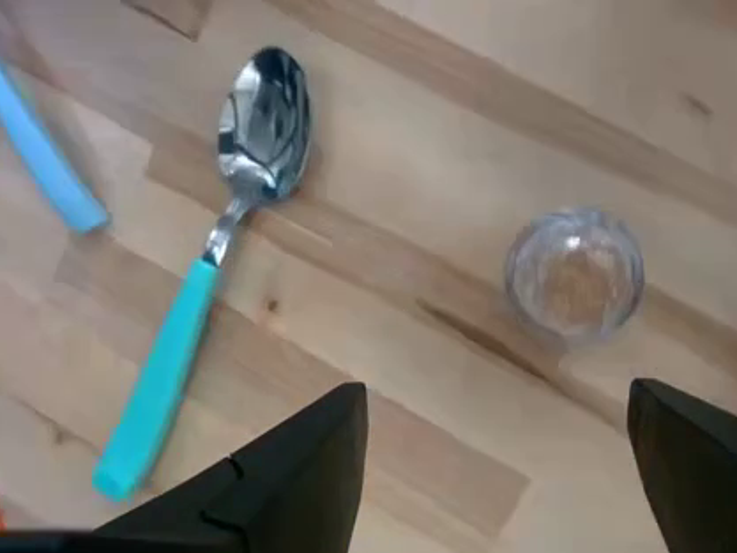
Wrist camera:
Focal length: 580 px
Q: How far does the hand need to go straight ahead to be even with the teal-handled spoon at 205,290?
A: 11.8 centimeters from the fingertips.
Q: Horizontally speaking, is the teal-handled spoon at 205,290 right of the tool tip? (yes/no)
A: no
